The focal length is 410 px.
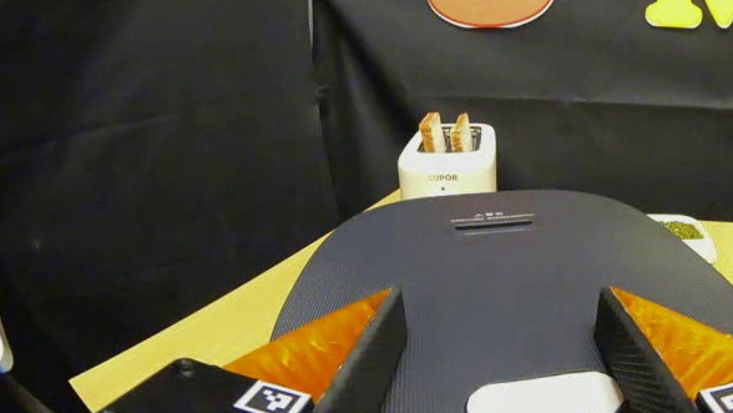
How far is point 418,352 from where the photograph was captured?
5.81 inches

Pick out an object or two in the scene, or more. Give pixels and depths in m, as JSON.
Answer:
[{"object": "white toaster", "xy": [448, 161], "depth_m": 0.454}, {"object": "dark rice cooker", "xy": [515, 270], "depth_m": 0.185}]

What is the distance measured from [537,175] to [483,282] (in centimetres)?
57.4

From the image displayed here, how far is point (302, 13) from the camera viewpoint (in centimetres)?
77.1

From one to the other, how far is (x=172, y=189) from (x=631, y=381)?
0.809 meters

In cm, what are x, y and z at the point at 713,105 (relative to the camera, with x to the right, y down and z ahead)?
(57.1, -17.6, 45.5)

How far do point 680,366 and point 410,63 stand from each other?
74.2cm

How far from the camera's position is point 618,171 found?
60.0 centimetres

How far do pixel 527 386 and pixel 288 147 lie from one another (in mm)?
803

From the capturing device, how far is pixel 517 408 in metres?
0.111

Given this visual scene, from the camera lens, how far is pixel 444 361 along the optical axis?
0.141 metres

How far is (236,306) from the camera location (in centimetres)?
44.4

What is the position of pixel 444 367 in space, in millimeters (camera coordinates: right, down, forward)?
(23, 69, 138)

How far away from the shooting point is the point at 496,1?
1.935 feet

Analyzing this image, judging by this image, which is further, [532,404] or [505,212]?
[505,212]

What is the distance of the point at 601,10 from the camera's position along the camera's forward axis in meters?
0.498

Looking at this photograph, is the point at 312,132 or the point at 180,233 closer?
the point at 180,233

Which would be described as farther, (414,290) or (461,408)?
(414,290)
